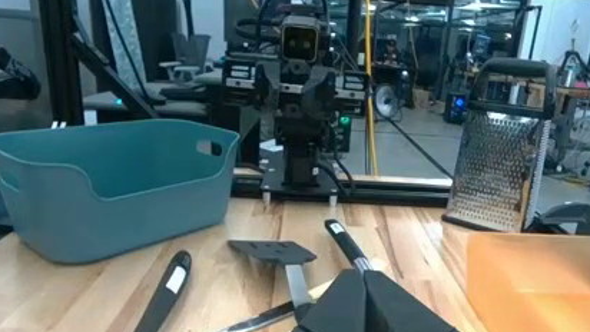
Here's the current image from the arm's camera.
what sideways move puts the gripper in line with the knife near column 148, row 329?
157mm left
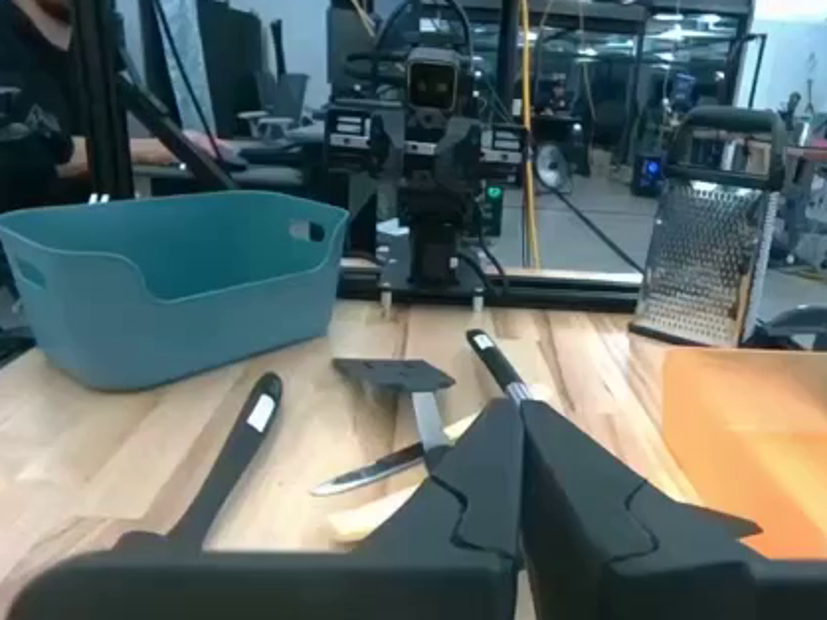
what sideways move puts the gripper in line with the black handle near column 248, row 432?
155mm left
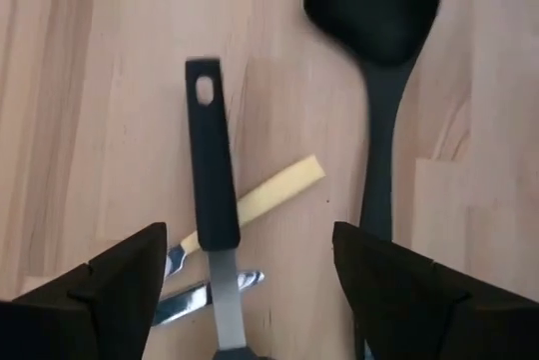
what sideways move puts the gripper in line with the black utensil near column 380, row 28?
99mm right
